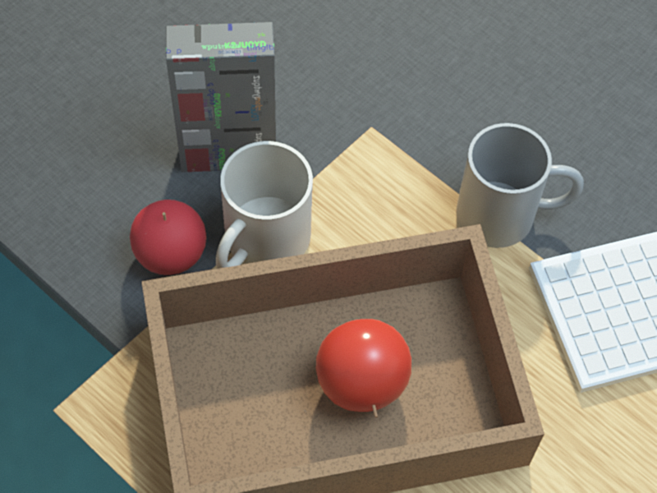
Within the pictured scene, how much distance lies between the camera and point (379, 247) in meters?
1.109

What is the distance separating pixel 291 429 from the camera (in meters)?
1.101

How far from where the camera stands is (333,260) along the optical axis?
1101mm

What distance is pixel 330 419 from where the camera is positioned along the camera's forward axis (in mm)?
1106

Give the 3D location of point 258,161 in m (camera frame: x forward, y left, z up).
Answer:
(1.158, 0.064, 0.077)

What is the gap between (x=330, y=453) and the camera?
109.0 cm

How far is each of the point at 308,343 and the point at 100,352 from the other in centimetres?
108.5

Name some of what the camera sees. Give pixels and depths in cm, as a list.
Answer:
- box [220, 89]: 111.9 cm

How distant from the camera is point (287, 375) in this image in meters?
1.125

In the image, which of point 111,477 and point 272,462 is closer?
point 272,462

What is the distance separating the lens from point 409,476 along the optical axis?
1.052 metres

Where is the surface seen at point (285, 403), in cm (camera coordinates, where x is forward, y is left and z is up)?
(111.2, 3.8, -13.8)

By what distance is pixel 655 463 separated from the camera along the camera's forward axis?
109.7cm

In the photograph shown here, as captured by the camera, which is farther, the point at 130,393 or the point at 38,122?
the point at 38,122

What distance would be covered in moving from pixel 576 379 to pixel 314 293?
0.801 ft

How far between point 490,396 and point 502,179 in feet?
0.733

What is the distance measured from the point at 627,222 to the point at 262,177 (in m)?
0.352

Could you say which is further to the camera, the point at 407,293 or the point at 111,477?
the point at 111,477
